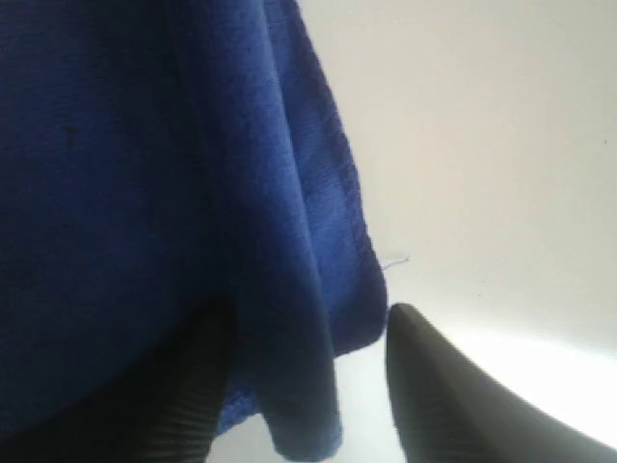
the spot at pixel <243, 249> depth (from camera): 12 centimeters
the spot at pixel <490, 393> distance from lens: 8 centimeters
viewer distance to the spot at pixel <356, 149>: 15 centimeters
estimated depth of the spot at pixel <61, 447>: 6 centimeters
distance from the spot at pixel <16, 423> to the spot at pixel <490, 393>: 9 centimeters
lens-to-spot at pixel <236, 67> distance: 11 centimeters
